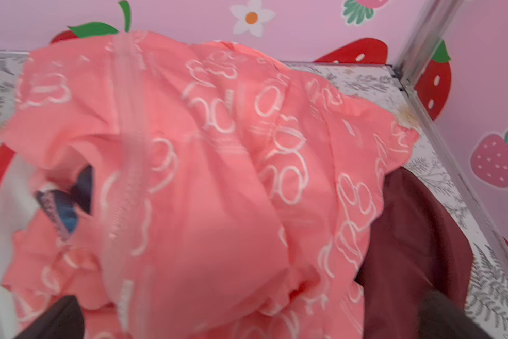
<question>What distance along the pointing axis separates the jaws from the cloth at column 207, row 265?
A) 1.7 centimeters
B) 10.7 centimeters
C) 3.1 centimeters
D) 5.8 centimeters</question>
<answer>D)</answer>
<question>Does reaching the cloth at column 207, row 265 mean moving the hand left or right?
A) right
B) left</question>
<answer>B)</answer>
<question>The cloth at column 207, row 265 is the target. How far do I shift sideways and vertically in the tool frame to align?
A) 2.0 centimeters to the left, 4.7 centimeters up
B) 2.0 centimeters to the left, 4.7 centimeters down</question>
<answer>B)</answer>
